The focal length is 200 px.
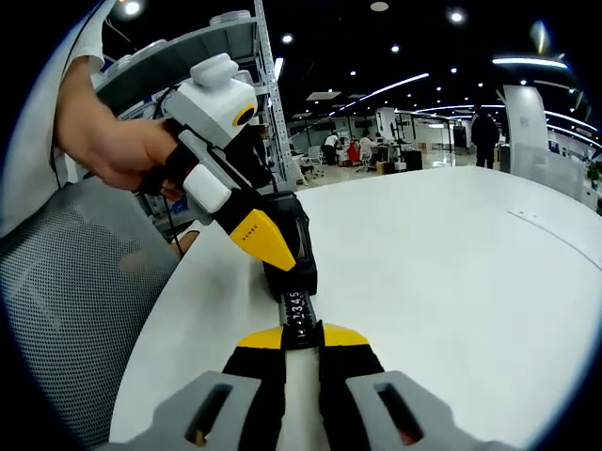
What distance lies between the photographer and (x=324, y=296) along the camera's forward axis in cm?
16.5

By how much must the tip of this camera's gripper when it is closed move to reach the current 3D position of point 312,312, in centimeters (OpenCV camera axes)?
(0.1, -0.5, 0.8)

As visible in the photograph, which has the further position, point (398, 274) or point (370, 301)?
point (398, 274)

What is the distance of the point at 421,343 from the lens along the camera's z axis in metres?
0.099

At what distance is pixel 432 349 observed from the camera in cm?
9.2

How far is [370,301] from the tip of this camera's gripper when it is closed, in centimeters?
5.4

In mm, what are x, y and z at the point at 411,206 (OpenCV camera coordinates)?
(189, -47, 315)

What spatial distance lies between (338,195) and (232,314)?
36.0 cm

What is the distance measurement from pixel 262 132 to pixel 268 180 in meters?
0.380

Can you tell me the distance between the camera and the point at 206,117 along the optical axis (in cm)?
11.6

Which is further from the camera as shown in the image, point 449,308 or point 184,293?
point 184,293

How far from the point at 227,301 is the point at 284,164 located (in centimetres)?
88.9

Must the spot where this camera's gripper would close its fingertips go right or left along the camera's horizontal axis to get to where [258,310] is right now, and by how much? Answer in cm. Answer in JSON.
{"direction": "left", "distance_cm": 4.5}

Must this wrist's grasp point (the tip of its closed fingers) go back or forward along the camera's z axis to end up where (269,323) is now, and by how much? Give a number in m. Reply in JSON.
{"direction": "forward", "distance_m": 0.020}

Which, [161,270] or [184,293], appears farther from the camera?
[161,270]

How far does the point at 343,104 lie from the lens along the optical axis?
5104 millimetres

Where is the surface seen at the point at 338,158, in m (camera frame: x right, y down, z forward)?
(0.906, -2.045, 5.151)

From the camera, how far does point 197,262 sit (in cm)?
26.5

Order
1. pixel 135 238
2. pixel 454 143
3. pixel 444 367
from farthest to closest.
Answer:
pixel 454 143, pixel 135 238, pixel 444 367

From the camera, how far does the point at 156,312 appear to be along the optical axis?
16.6cm

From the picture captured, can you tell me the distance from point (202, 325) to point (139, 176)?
0.154m

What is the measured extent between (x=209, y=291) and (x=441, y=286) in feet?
0.767

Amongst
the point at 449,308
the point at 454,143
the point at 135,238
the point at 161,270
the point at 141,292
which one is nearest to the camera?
the point at 449,308

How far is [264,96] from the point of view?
34.76 inches

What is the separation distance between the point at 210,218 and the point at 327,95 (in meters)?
5.621

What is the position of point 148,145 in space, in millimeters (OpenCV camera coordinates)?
(-132, -74, 116)

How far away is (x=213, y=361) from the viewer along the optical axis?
0.370ft
